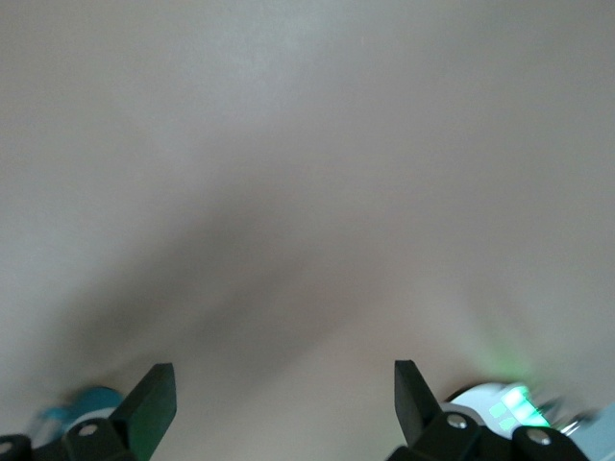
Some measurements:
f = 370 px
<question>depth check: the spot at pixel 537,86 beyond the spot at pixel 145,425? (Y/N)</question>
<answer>Y</answer>
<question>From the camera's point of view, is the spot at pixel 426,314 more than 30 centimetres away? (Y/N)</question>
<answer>Y</answer>
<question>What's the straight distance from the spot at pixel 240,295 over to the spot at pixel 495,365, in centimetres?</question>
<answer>~44.6 centimetres</answer>
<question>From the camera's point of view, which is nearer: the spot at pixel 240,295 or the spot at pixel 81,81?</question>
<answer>the spot at pixel 81,81</answer>
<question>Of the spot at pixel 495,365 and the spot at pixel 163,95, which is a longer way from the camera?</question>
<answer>the spot at pixel 495,365</answer>
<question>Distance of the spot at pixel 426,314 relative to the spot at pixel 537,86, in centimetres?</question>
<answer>~34.9 centimetres</answer>
